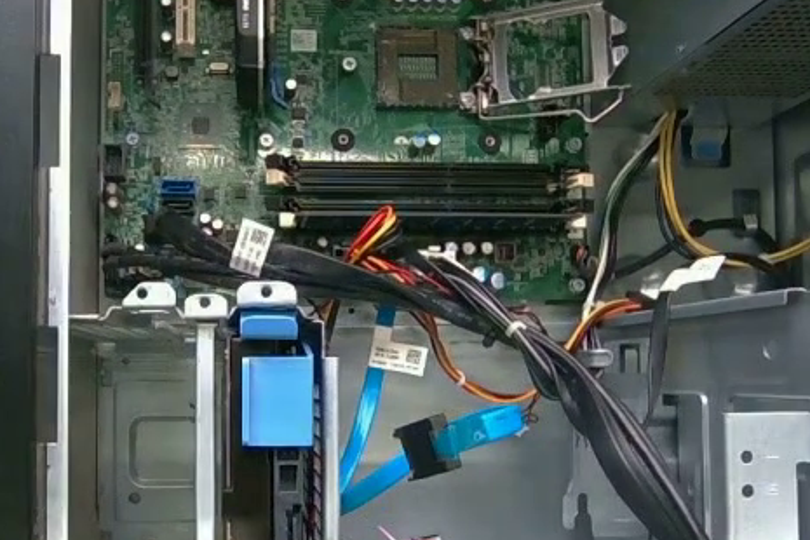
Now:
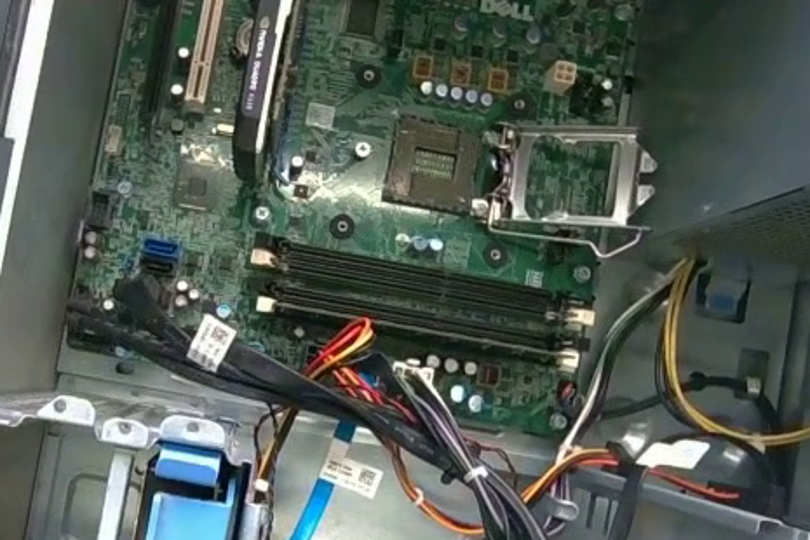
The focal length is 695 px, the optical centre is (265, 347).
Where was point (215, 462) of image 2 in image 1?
[292, 318]
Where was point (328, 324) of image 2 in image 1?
[348, 231]
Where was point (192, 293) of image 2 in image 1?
[215, 224]
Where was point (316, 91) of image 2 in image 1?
[295, 18]
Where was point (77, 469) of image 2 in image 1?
[135, 414]
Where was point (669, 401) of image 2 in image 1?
[677, 244]
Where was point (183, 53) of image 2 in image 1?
[166, 1]
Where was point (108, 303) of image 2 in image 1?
[139, 246]
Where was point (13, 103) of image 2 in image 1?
[52, 26]
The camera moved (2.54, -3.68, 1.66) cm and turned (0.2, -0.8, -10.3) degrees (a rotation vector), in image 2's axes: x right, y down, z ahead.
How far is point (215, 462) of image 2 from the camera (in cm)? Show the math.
Same point in image 1: (292, 318)
Lens distortion: small
With the camera's turn undone = (292, 318) rotated by (-0.2, 0.8, 10.3) degrees = (306, 327)
Disparity in y = 327 - 462 = -135 px
Pixels from centre = 327 - 347 = -20 px
Depth = (focal length * move down - pixels from centre * move ahead) / disparity = (695 * (-3.68) - (-20) * 1.66) / (-135) = (-2557.6 - (-33.2)) / (-135) = -2524.4 / (-135) = 18.7 cm
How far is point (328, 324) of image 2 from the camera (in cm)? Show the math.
Same point in image 1: (348, 231)
Lens distortion: small
With the camera's turn undone = (348, 231) rotated by (-0.2, 0.8, 10.3) degrees = (377, 251)
Disparity in y = 251 - 324 = -73 px
Pixels from centre = 251 - 347 = -96 px
Depth = (focal length * move down - pixels from centre * move ahead) / disparity = (695 * (-3.68) - (-96) * 1.66) / (-73) = (-2557.6 - (-159.36)) / (-73) = -2398.24 / (-73) = 32.9 cm
